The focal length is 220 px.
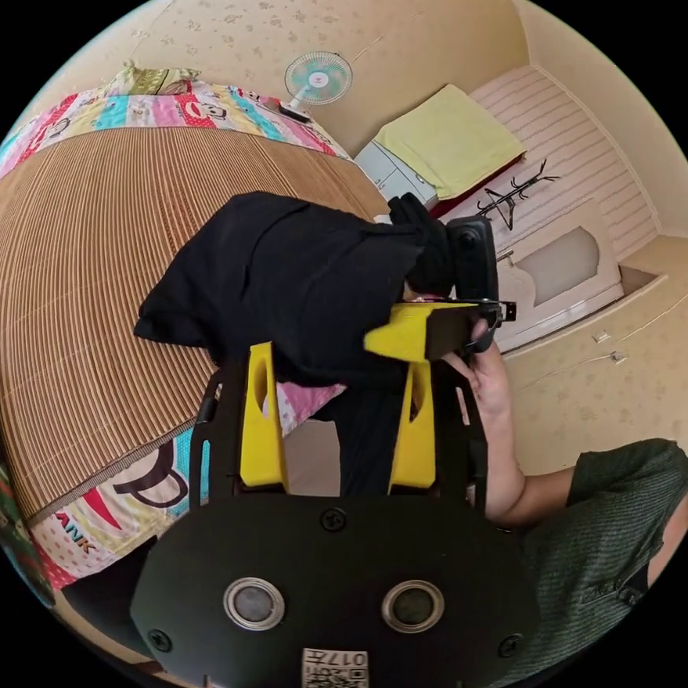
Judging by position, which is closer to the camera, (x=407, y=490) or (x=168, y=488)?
(x=407, y=490)

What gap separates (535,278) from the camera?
62.34 inches

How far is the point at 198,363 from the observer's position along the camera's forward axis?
10.12 inches

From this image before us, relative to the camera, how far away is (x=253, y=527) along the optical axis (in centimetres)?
4.1

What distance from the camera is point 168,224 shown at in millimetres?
287

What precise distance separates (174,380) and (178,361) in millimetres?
26

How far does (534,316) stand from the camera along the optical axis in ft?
5.573

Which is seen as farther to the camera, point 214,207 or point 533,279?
point 533,279

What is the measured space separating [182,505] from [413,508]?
29.5 centimetres

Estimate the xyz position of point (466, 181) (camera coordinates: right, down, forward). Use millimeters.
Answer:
(1072, -1423, 1440)

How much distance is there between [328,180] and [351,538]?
96.2 cm

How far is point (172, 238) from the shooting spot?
0.287 metres

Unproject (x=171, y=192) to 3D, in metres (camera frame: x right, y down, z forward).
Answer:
(-0.356, -0.318, 0.306)

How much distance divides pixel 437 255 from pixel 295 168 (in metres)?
0.592

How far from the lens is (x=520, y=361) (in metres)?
1.339

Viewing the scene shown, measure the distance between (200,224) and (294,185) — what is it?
1.222ft

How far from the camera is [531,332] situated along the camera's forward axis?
5.683 ft

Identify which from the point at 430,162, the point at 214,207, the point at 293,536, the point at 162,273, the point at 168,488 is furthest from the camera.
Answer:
the point at 430,162

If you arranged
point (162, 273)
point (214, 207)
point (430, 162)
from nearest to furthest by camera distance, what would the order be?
point (162, 273)
point (214, 207)
point (430, 162)

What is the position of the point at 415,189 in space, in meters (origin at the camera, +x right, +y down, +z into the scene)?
(0.630, -1.369, 1.617)

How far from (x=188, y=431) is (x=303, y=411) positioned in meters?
0.176

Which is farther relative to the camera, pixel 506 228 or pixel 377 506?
pixel 506 228

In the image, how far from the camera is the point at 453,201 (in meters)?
1.773
